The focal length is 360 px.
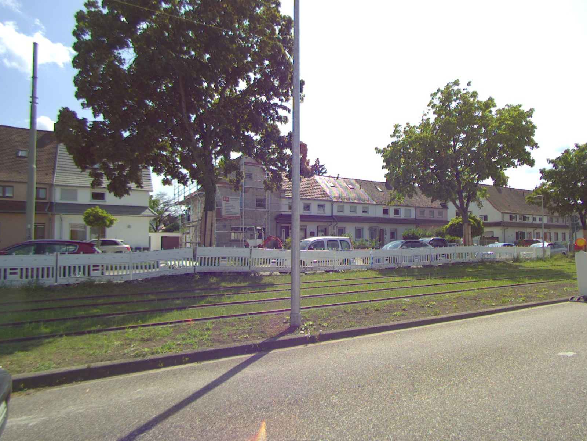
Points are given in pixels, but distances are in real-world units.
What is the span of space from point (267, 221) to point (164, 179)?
694 inches

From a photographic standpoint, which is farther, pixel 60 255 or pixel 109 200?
pixel 109 200

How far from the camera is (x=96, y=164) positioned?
48.8 ft

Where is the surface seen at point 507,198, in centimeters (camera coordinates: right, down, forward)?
(3575, -349, 5863)

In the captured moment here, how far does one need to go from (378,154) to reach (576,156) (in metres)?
19.0

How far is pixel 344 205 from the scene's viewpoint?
40.2 m

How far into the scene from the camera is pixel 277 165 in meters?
15.8

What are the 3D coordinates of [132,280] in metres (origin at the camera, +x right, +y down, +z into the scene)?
(-5.43, 1.96, 12.49)

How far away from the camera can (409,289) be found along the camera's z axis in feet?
35.0

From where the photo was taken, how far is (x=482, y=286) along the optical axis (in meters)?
11.0

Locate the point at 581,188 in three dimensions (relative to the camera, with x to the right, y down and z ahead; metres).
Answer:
(23.63, -2.54, 28.53)

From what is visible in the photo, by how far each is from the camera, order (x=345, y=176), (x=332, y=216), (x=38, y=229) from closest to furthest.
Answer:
(x=38, y=229) → (x=332, y=216) → (x=345, y=176)

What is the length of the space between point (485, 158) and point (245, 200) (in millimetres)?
20884

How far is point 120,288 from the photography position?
452 inches

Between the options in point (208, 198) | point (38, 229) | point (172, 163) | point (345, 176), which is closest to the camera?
point (208, 198)

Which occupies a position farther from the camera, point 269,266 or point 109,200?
point 109,200

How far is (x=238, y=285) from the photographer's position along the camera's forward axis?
1212 centimetres

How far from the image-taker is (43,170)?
93.3ft

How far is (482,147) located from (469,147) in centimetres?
436

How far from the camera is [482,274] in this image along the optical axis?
48.4 feet

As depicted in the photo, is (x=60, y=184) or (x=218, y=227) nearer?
(x=60, y=184)

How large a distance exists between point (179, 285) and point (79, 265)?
11.3ft

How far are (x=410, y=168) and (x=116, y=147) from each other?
49.4ft
